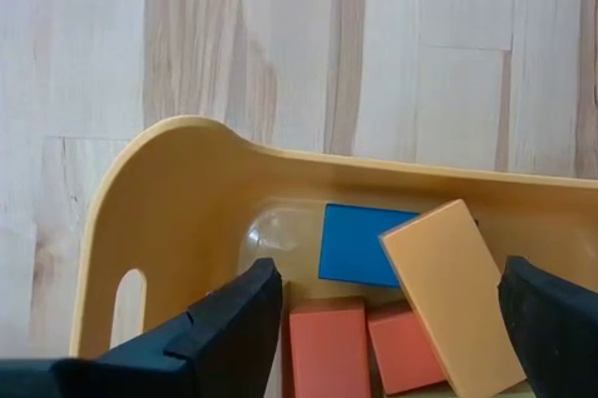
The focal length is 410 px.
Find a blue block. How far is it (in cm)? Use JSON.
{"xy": [359, 244], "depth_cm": 16.5}
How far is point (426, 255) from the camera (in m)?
0.140
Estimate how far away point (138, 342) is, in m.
0.063
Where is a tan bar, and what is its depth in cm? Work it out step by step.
Pixel: (451, 297)
Edges: (420, 217), (504, 389)
Apparent span = sqrt((504 - 420)^2 + (389 - 217)^2) = 191 px
Physical span: about 6.6 cm
Depth = focal length * physical span / apparent span = 410 * 6.6 / 191 = 14.2 cm
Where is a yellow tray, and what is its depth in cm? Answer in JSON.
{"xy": [173, 194], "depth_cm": 14.1}
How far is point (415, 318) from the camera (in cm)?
16.6
